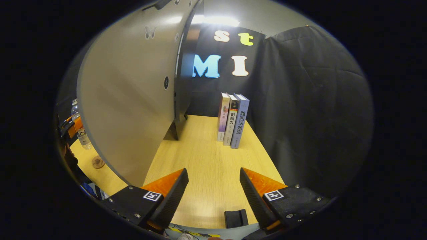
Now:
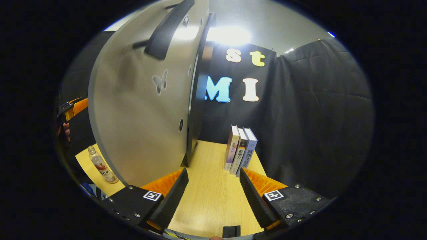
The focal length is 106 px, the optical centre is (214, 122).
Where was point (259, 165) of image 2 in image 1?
[254, 135]
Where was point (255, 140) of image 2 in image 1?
[246, 100]
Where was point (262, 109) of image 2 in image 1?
[252, 84]
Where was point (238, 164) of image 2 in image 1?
[232, 132]
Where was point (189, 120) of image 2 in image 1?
[176, 85]
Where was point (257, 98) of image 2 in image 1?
[246, 73]
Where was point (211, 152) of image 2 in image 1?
[202, 124]
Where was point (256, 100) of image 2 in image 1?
[245, 75]
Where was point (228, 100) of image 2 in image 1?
[217, 75]
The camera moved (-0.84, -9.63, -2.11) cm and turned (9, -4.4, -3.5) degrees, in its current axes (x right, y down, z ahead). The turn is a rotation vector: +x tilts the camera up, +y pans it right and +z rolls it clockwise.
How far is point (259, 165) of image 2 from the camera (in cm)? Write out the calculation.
Same point in image 1: (254, 135)
Lens distortion: too large to triangulate
Depth by eye ≈ 51.7 cm
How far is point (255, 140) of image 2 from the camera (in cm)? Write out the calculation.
Same point in image 1: (246, 100)
Lens distortion: too large to triangulate
Depth by eye ≈ 36.2 cm
